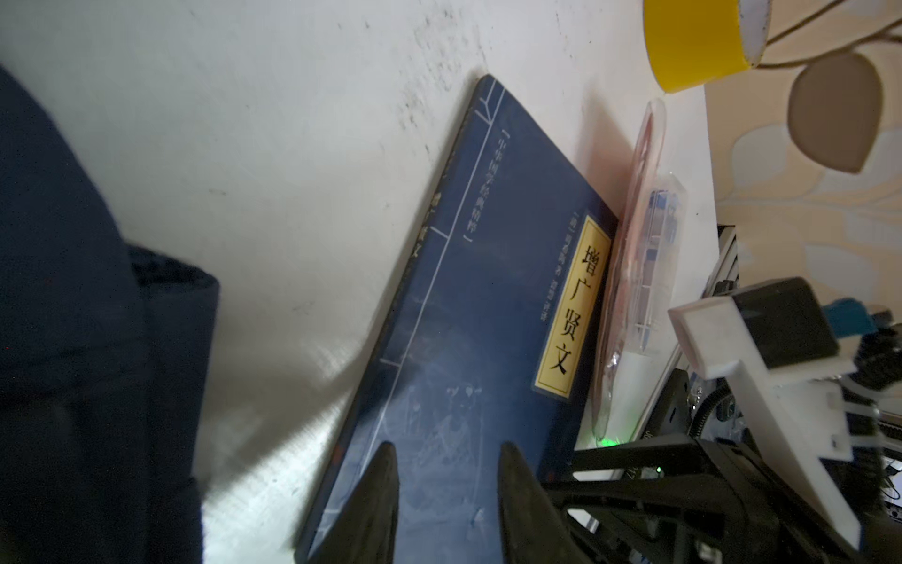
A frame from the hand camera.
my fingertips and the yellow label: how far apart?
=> 4.4 in
